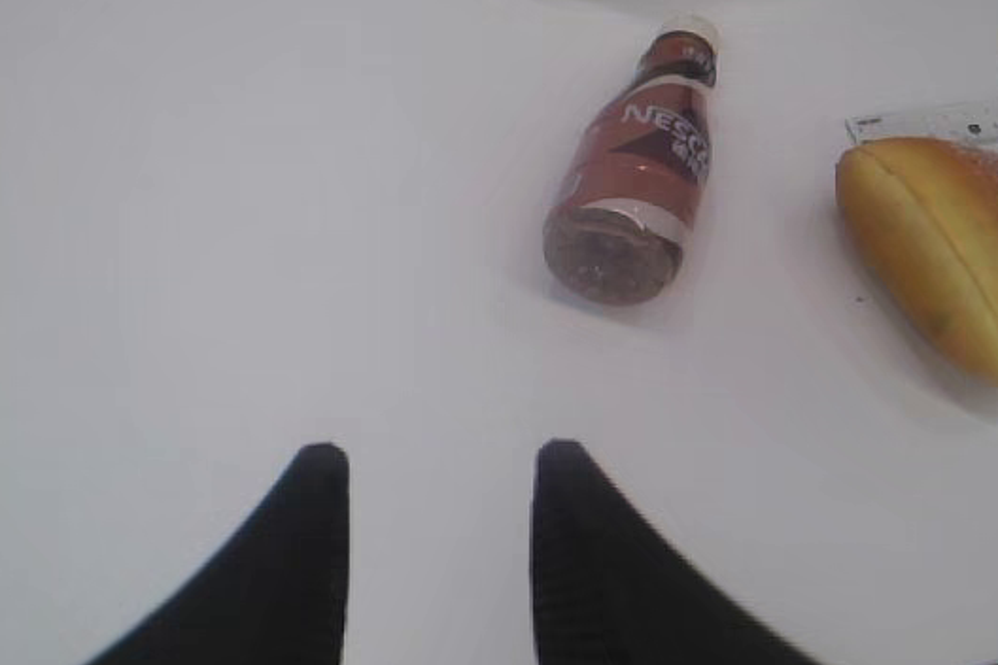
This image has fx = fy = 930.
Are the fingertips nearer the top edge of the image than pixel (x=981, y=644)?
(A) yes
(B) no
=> (A) yes
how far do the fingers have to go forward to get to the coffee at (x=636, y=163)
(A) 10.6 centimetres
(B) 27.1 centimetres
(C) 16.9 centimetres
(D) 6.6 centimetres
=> (B) 27.1 centimetres
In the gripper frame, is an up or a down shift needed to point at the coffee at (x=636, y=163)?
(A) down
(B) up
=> (A) down
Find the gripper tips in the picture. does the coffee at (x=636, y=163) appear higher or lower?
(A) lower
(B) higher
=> (B) higher
